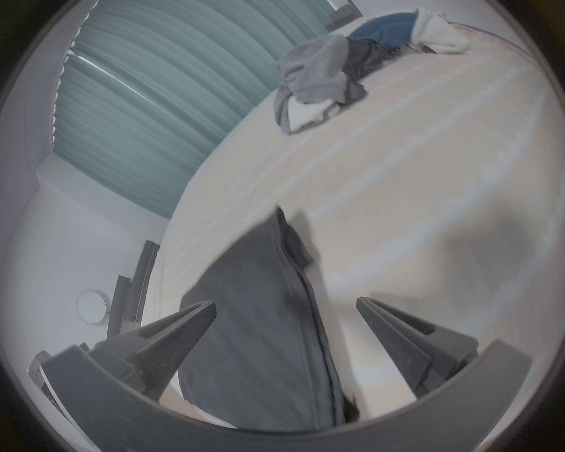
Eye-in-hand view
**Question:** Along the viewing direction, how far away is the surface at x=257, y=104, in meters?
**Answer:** The surface at x=257, y=104 sits about 1.157 m away.

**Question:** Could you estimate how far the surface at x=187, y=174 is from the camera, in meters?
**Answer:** Around 1.659 m.

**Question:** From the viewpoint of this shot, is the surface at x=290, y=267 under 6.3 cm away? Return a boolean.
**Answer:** false

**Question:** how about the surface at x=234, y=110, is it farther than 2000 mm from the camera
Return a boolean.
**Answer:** false

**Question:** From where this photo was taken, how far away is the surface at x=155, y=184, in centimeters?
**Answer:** 166.0 cm from the camera.

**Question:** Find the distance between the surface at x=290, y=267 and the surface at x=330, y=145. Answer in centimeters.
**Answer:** Around 17.5 cm, point to point.

